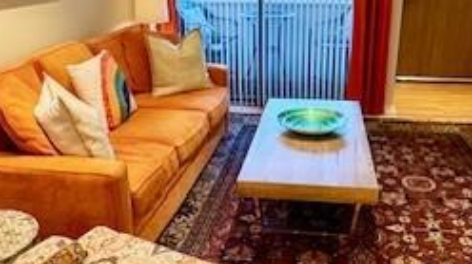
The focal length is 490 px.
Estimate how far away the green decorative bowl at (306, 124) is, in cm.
282.8
